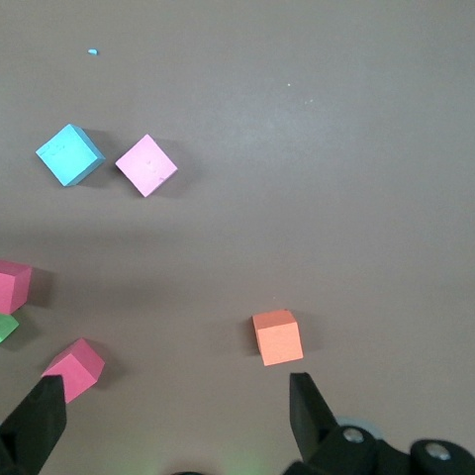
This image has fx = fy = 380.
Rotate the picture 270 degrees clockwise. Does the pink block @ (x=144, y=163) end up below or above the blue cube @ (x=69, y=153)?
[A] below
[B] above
[B] above

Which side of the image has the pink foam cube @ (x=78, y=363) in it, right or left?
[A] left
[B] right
[A] left

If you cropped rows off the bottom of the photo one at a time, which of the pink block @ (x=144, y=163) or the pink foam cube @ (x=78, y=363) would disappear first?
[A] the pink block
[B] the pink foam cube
[B] the pink foam cube

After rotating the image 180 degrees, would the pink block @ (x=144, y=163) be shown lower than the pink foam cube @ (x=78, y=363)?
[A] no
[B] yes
[B] yes

